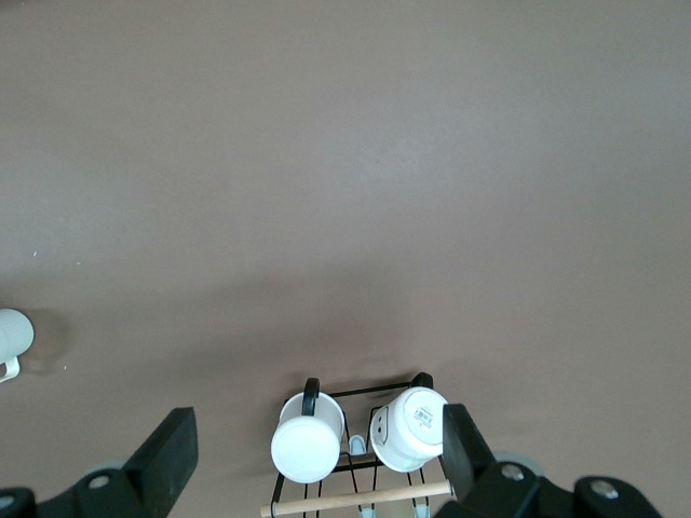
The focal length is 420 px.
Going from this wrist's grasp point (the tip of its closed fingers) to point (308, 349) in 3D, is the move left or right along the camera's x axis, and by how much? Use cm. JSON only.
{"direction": "left", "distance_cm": 5.1}

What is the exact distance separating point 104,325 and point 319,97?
47.9cm

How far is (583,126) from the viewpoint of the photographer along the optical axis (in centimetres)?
60.6

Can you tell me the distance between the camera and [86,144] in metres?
0.610

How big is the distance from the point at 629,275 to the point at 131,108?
788 mm

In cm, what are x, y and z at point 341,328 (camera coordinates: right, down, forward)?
(-1.0, 10.5, 64.7)

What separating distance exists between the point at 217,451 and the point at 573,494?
68.0cm

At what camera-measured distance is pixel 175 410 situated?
14.5 centimetres

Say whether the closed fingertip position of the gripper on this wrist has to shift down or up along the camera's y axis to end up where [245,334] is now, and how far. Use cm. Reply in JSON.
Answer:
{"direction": "down", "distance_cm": 5.4}

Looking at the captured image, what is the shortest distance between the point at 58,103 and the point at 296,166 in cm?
35.7

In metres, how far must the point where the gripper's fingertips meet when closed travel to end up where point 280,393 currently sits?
0.528

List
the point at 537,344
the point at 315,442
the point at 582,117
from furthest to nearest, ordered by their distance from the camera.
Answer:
the point at 537,344, the point at 582,117, the point at 315,442

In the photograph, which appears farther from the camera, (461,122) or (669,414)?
(669,414)

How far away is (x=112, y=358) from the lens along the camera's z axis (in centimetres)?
65.3

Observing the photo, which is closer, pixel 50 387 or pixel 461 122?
pixel 461 122

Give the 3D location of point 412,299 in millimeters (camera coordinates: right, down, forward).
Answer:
(99, 59, 641)

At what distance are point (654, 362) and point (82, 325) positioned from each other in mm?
901

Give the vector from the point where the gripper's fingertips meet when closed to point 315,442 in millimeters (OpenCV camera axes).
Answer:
(-29, 164, 348)

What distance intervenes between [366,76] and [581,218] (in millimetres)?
383

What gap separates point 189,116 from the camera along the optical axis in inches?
23.80

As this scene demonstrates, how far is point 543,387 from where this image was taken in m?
0.659

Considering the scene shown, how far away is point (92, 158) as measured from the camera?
612 mm

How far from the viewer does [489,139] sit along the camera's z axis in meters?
0.609

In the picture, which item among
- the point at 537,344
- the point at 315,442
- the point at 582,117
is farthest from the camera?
the point at 537,344

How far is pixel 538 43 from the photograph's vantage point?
0.591 metres

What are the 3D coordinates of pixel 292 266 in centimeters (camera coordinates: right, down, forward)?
(-8.5, 0.8, 63.4)

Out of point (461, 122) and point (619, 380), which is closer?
point (461, 122)
